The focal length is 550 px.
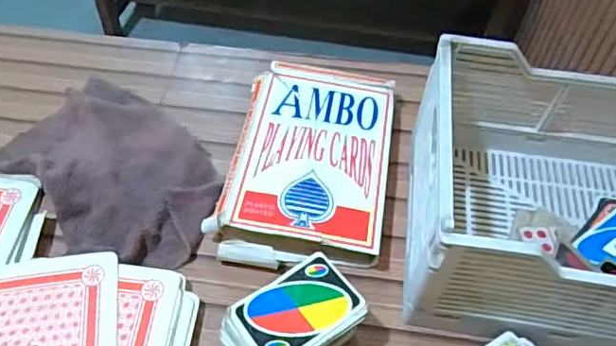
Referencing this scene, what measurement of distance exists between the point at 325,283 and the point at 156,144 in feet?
0.740

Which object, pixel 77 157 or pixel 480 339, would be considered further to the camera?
pixel 77 157

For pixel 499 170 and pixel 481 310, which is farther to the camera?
pixel 499 170

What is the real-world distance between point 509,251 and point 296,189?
0.605 ft

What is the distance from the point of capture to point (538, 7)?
1379 mm

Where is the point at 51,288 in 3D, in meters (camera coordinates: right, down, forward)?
(-0.196, 0.088, 0.404)

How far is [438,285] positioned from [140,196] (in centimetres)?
26.1

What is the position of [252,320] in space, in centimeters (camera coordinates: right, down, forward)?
(-3.9, 10.3, 37.5)

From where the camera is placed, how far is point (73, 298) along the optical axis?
401mm

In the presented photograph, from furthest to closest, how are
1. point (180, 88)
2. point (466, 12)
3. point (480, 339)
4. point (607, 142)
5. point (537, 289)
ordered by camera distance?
point (466, 12) → point (180, 88) → point (607, 142) → point (480, 339) → point (537, 289)

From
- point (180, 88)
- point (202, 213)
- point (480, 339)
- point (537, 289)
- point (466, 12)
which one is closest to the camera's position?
point (537, 289)

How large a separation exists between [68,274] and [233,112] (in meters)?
0.233

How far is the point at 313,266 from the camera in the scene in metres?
0.407

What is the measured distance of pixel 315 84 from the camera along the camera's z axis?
550 mm

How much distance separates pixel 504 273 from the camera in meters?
0.363

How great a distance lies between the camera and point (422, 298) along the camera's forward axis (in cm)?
39.3

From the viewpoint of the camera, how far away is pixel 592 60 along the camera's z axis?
0.999 meters

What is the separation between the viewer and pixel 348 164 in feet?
1.617

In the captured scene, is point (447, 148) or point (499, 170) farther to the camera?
point (499, 170)

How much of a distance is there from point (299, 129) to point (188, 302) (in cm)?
19.0

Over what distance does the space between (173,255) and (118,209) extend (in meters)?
0.063

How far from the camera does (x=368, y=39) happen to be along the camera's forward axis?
1.611 meters

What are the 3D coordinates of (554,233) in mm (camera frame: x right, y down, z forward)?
(210, 52, 482)
